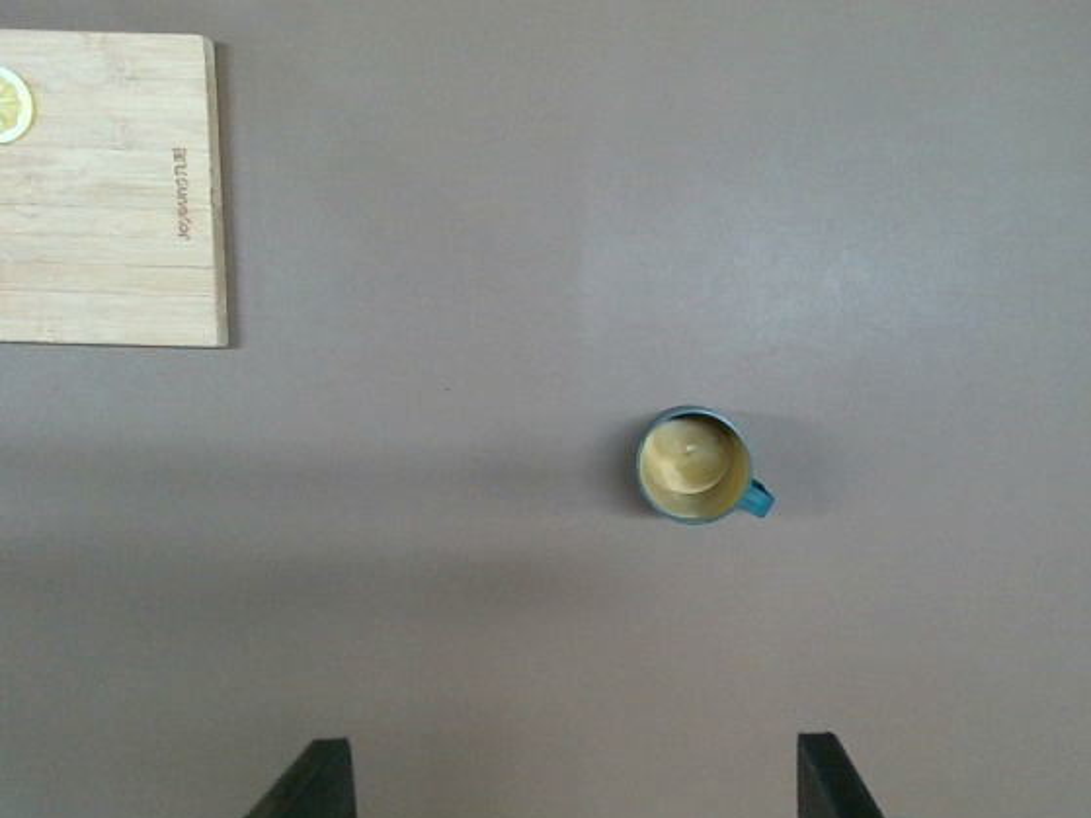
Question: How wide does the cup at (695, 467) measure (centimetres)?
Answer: 8.9

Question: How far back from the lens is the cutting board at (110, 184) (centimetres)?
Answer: 59.3

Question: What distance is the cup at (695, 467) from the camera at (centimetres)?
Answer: 60.9

